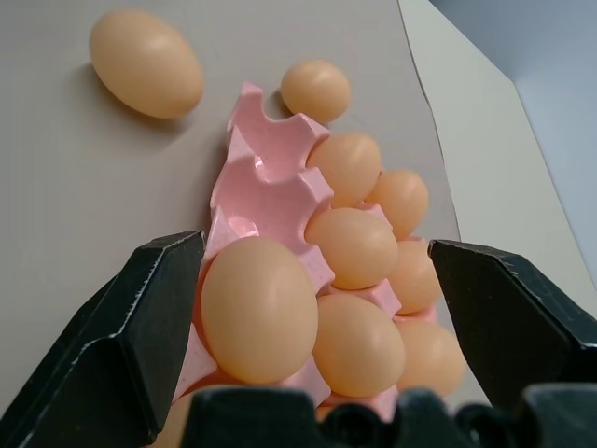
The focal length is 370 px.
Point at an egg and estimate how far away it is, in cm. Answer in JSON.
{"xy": [144, 61], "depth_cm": 14.9}
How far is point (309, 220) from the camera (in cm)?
17.8
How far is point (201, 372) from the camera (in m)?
0.110
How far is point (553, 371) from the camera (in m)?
0.060
